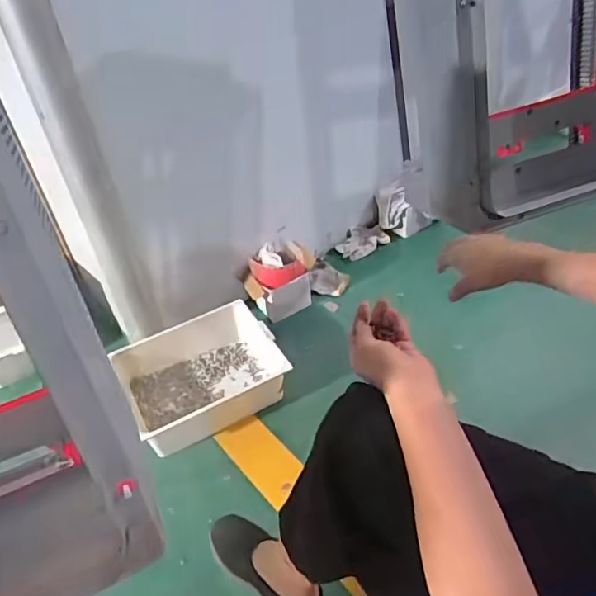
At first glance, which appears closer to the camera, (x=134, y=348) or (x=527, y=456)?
(x=527, y=456)

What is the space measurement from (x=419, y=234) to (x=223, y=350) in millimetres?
703

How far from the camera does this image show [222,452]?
3.830 ft

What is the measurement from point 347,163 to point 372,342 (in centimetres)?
113.2

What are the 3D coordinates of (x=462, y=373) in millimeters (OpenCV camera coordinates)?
(395, 181, 1277)

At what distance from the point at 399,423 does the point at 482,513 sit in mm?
98

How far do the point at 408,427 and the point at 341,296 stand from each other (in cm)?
101.9

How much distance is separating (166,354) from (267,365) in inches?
9.88

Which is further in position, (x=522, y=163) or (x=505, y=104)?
(x=505, y=104)

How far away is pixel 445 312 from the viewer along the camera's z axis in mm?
1366

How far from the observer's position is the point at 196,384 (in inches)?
51.10

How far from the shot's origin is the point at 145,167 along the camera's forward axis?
1.231 meters

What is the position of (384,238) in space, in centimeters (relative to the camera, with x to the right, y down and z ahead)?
(26.9, -18.7, 166.2)

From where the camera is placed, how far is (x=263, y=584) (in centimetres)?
78.7

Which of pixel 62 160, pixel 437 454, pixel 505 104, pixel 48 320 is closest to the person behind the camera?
pixel 48 320

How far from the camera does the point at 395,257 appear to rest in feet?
5.117

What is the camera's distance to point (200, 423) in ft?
3.709

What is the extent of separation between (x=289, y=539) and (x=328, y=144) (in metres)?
1.108

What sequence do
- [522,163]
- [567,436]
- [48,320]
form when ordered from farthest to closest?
[567,436], [522,163], [48,320]

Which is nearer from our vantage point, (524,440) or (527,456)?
(527,456)

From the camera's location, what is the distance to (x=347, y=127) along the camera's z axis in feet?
4.968

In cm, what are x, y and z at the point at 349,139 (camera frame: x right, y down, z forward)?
(14.9, -45.8, 154.3)

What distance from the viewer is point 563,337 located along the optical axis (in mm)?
1283
